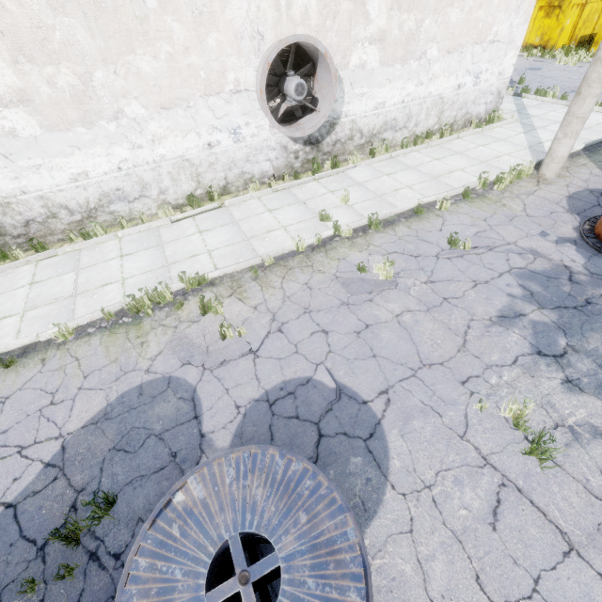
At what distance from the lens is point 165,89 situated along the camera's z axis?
23.6 feet

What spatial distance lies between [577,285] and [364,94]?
25.7 feet

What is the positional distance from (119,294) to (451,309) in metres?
6.72

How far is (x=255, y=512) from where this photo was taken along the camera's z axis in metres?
2.80

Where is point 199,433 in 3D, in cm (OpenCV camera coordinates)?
(-143, 186, 425)

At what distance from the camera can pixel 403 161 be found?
400 inches

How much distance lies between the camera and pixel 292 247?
7.03 meters

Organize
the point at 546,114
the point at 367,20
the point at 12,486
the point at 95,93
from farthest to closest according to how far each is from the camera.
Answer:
1. the point at 546,114
2. the point at 367,20
3. the point at 95,93
4. the point at 12,486

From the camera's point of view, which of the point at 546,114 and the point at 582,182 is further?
the point at 546,114

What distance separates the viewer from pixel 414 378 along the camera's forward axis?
15.0ft

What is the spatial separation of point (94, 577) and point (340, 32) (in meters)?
11.7

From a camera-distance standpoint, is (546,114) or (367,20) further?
(546,114)

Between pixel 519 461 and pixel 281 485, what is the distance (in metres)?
2.93

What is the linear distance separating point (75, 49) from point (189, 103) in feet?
7.57

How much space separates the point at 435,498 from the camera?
137 inches

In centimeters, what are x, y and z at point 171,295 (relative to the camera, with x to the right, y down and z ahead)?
(-260, -10, 606)

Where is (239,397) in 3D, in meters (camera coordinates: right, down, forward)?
(-0.94, 1.47, 4.58)

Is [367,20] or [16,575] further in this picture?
[367,20]

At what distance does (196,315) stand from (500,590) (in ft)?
18.3

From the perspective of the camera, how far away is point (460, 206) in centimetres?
787

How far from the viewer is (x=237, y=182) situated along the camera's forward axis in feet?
30.6

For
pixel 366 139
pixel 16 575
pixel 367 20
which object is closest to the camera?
pixel 16 575

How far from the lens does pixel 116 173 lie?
783cm
